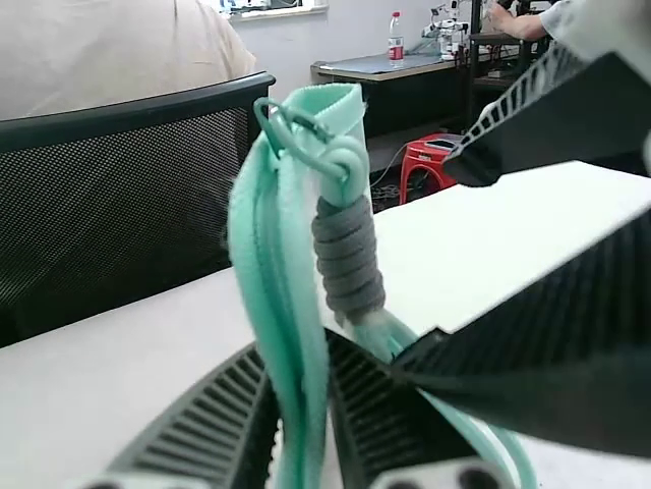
Of the surface at (172,230) and the surface at (193,355), the one nearer the lens is the surface at (193,355).
The depth of the surface at (146,222) is 0.599 metres.
The estimated distance from the surface at (146,222) to the surface at (57,428) is 0.305 metres.
From the lens, the surface at (340,373) is about 0.105 metres away.
Seen from the camera, of the surface at (57,428) and the surface at (296,396) the further one is the surface at (57,428).
The surface at (37,313) and the surface at (172,230) sit about 0.195 metres from each other.
From the viewpoint of this photo, the surface at (37,313) is 0.586 metres away.
The real-world distance between the surface at (340,373) and the surface at (193,355) is approximately 0.310 metres.
